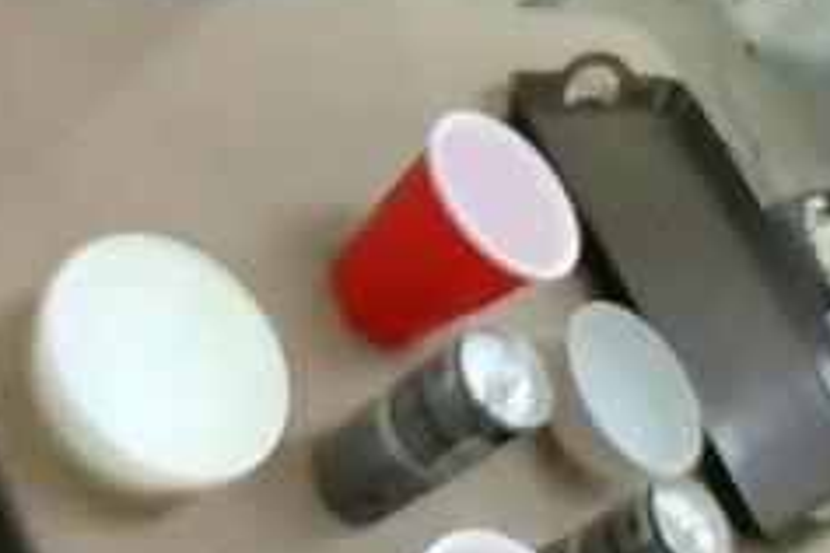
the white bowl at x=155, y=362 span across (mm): 109
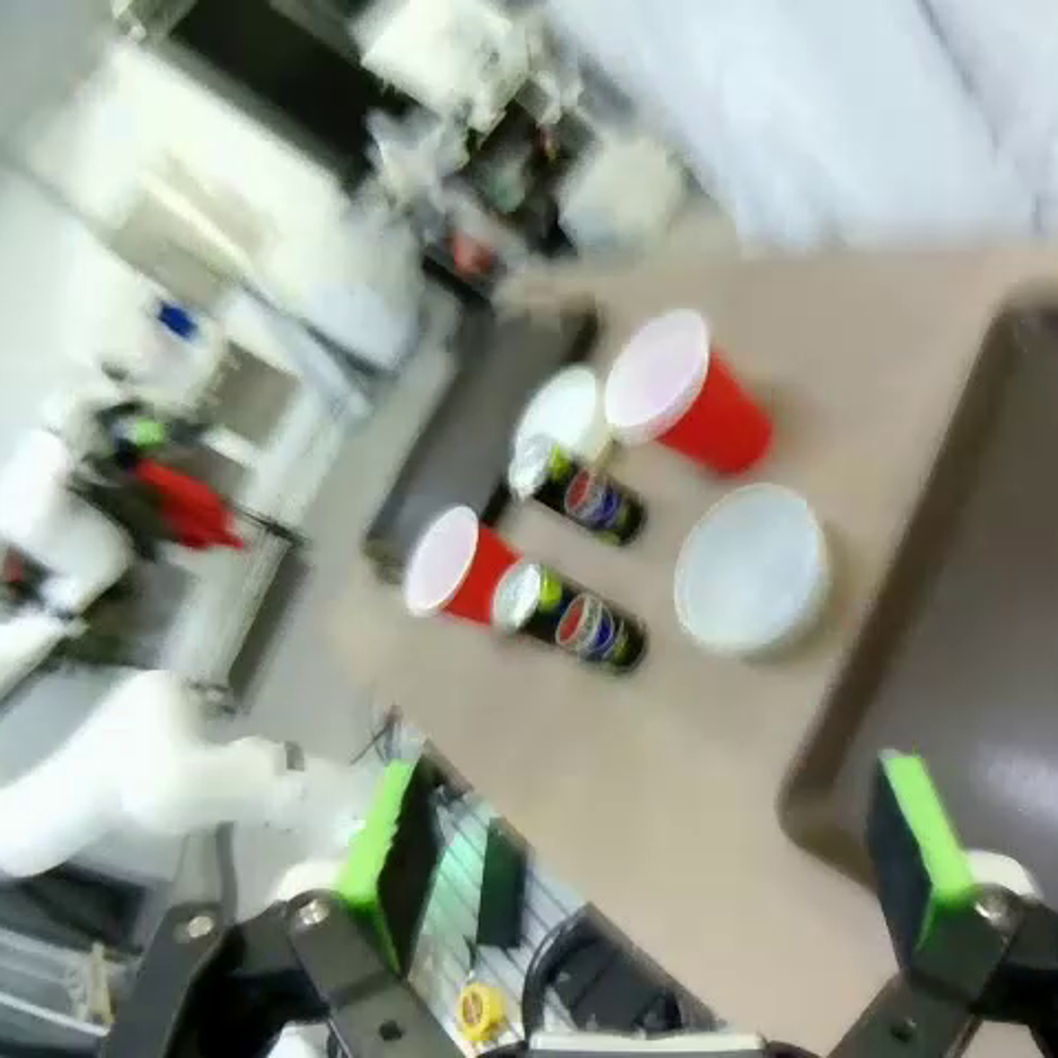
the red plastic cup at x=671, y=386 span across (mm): 91
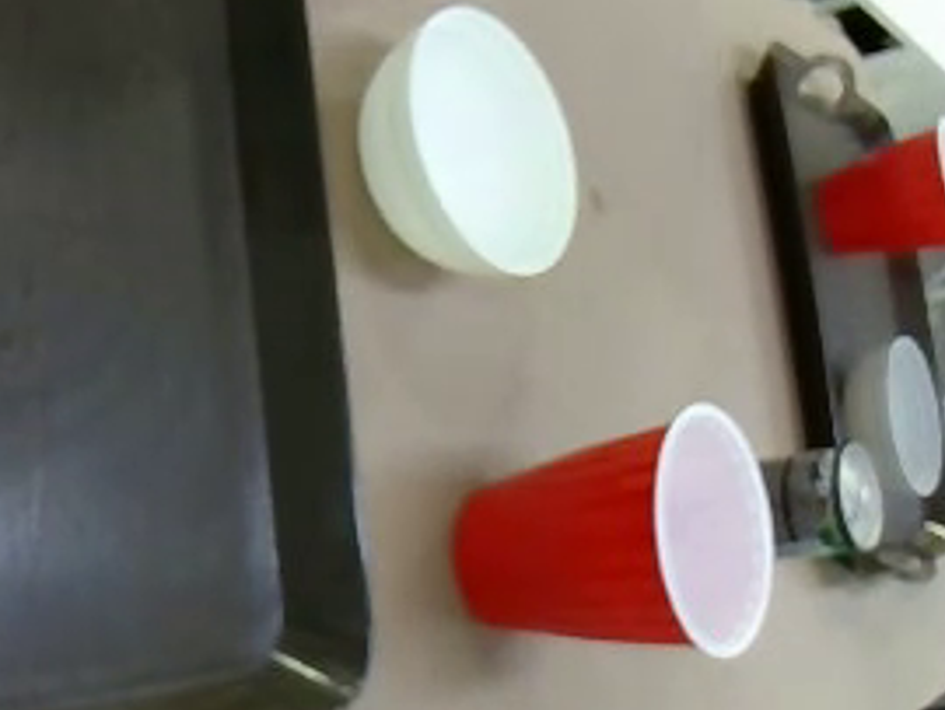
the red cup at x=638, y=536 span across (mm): 77
